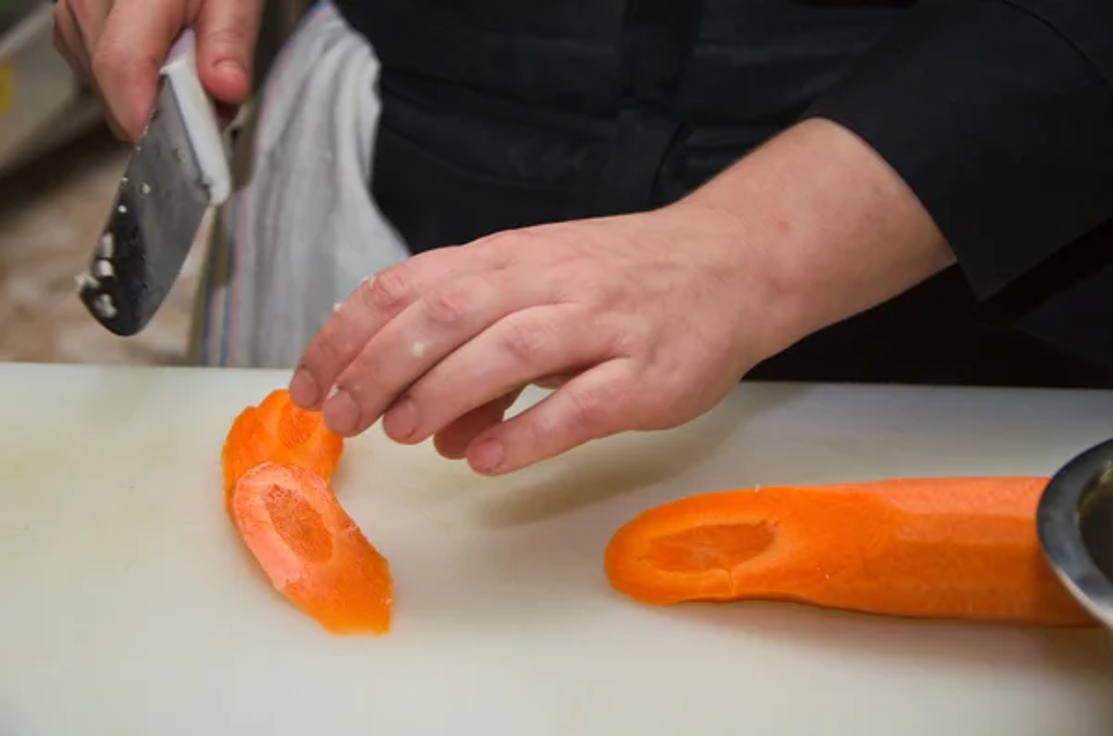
### narrower than 30 mm, the carrot at column 854, row 551?
No

